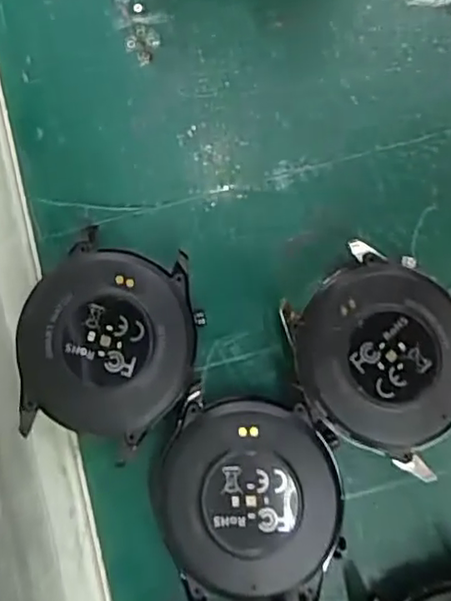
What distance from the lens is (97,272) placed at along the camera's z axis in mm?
156

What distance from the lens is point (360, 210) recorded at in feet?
0.565

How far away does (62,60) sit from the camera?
0.164m

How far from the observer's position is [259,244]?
6.65 inches

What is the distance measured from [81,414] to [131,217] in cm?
5.2

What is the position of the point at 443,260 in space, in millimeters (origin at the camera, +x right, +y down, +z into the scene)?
(59, -13, 175)

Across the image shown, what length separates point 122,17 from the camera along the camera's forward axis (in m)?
0.166

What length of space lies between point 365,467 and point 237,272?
0.057 m

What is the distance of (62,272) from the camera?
15.6cm

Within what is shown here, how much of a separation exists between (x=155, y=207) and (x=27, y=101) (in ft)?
0.160

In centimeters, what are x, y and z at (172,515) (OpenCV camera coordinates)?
(-1.4, 5.0, 16.2)

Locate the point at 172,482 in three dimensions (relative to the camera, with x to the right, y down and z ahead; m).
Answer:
(-0.014, 0.043, 0.161)

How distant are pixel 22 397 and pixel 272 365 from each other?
64 millimetres

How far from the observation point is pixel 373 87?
17.4cm

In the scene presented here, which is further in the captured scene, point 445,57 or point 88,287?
point 445,57

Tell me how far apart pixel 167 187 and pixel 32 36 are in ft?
0.200

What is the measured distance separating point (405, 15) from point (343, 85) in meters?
0.029

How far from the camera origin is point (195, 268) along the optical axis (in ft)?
0.546

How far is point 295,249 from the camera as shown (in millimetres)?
169
